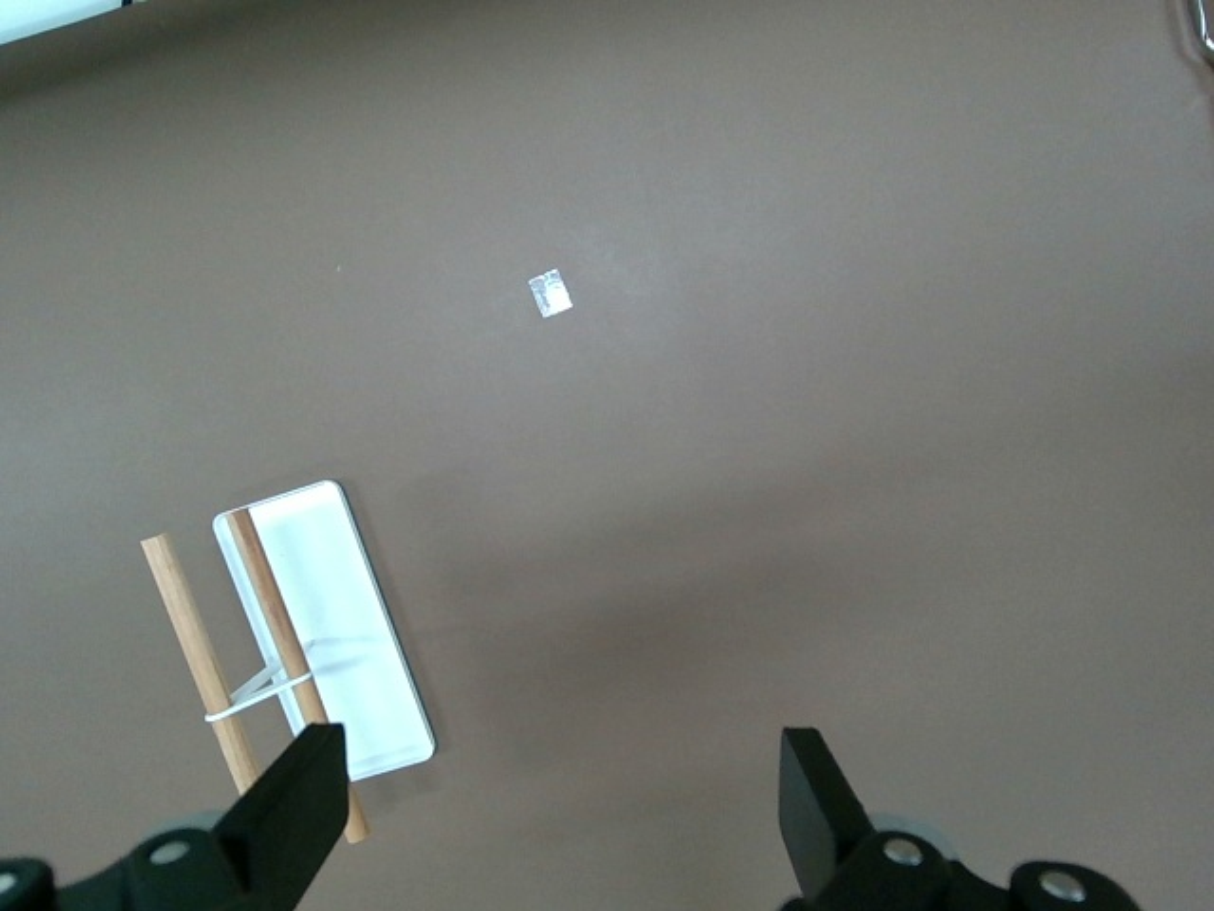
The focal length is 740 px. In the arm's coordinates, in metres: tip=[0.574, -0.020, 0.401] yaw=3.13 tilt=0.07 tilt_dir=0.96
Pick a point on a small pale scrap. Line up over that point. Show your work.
Small pale scrap: pixel (551, 295)
Spot straight below the gripper: (621, 466)
Error right in the picture: about -0.051 m
Error up in the picture: about 0.130 m
Picture right, in the arm's axes = (cos(yaw), sin(yaw)) = (cos(3.13), sin(3.13)) = (-1.000, 0.012)
Picture up, in the arm's axes = (-sin(yaw), cos(yaw)) = (-0.012, -1.000)
Move = error right * picture right + error up * picture up = -0.051 * (-1.000, 0.012) + 0.130 * (-0.012, -1.000) = (0.049, -0.131) m
Target = tip + move = (0.574, -0.020) + (0.049, -0.131) = (0.623, -0.151) m
Length of the move = sqrt(0.049^2 + (-0.131)^2) = 0.140 m
Already lined up (within 0.02 m)? 0.140 >= 0.02, so no
